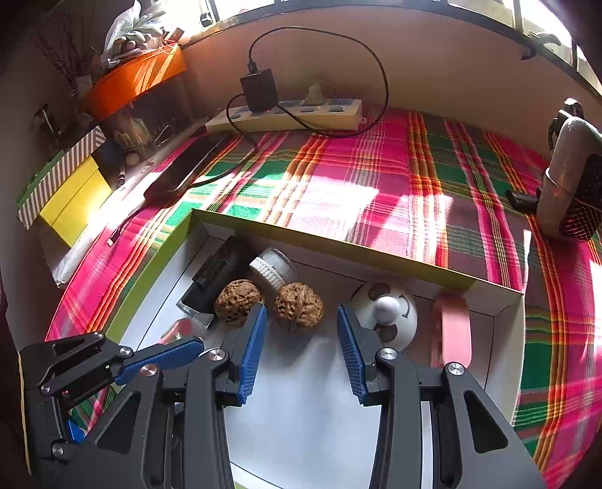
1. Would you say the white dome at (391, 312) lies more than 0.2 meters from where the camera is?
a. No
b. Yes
a
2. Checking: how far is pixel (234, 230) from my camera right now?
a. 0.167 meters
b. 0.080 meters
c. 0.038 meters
a
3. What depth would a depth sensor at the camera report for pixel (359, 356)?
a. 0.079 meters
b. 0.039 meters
a
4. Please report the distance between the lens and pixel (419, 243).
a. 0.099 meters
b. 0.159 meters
b
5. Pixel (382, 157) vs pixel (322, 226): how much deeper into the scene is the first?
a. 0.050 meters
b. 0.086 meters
a
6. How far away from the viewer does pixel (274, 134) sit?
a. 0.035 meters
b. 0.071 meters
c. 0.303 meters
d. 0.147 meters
c
